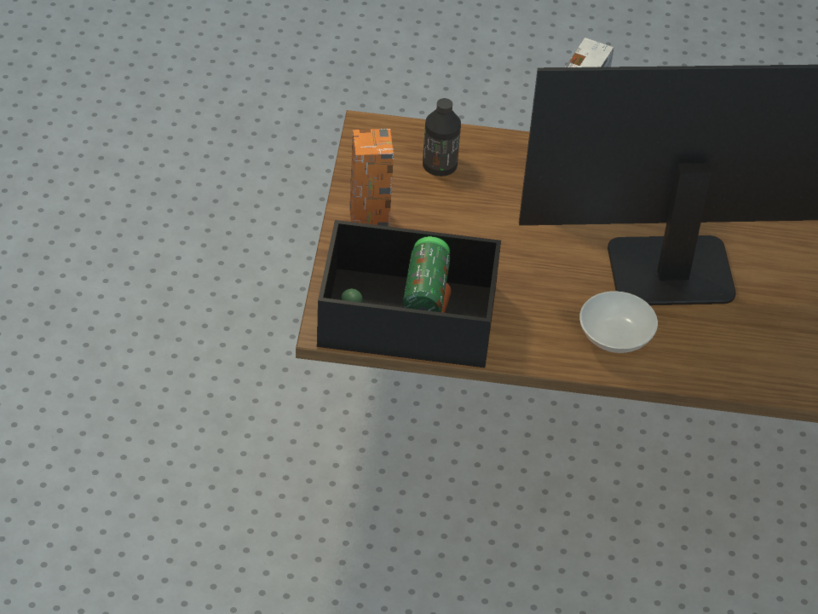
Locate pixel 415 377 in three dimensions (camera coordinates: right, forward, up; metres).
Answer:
(0.014, 4.582, -0.153)

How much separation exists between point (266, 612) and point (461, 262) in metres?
0.848

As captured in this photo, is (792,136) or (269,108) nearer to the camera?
(792,136)

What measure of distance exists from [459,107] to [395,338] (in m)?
1.597

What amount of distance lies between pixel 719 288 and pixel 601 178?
33.9 cm

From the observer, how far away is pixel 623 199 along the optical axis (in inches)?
147.51

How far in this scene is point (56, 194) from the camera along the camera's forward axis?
4.910 meters

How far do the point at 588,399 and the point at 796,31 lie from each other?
140.8cm

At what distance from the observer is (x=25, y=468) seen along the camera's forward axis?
14.306 feet

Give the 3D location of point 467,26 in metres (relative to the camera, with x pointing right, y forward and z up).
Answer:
(0.149, 5.397, 0.715)

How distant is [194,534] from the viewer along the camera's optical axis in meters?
4.267

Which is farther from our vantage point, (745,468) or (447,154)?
(745,468)

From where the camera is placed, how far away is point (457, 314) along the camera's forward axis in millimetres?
3797

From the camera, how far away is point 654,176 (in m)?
3.710

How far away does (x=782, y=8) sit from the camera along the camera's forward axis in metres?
5.508

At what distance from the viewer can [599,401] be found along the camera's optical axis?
14.963 feet
